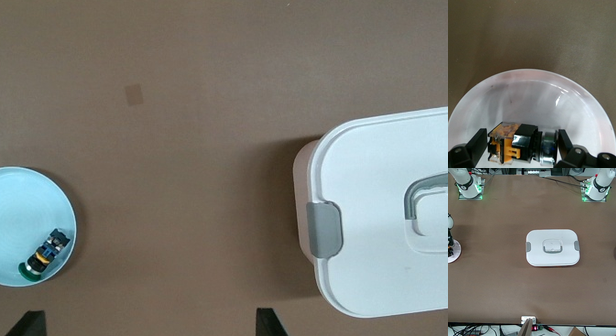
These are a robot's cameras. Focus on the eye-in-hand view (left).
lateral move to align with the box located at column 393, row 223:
259 millimetres to the right
